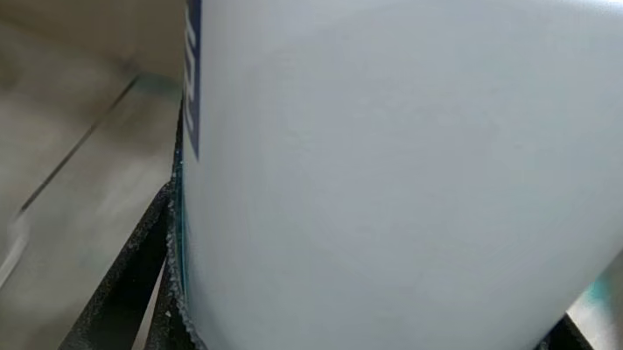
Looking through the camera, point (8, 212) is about 29.6 centimeters away.
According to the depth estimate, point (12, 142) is 33.4 centimeters from the camera.
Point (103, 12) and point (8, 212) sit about 15.2 centimeters from each other.
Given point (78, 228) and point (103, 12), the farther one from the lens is point (103, 12).
